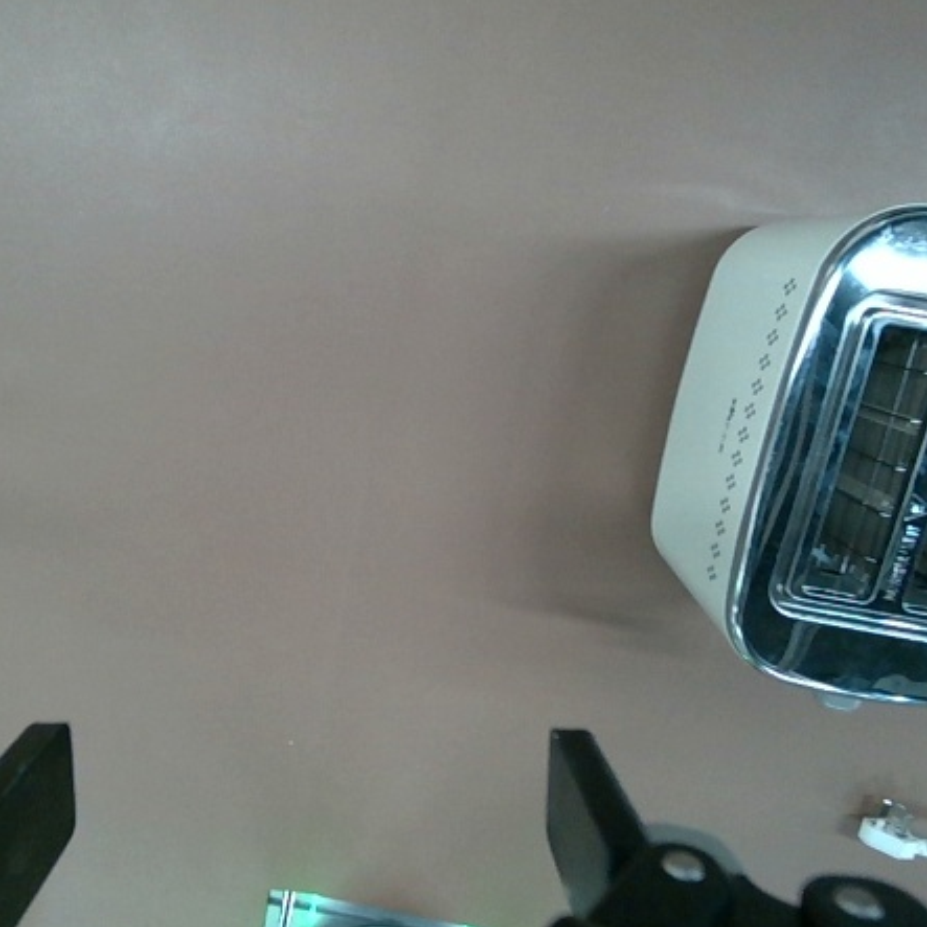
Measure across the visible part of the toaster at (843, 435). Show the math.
Real size ≈ 24.7 cm
Opposite edges: (843, 220), (843, 706)
Size in the image = 706 - 220 = 486 px
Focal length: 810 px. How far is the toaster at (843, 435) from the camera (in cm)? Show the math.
Depth = focal length * real size / size in the image = 810 * 24.7 / 486 = 41.2 cm
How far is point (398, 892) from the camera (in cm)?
67.8
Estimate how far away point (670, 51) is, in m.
0.52
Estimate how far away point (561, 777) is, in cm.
13.7
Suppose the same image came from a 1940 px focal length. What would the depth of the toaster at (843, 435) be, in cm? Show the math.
Depth = focal length * real size / size in the image = 1940 * 24.7 / 486 = 98.6 cm
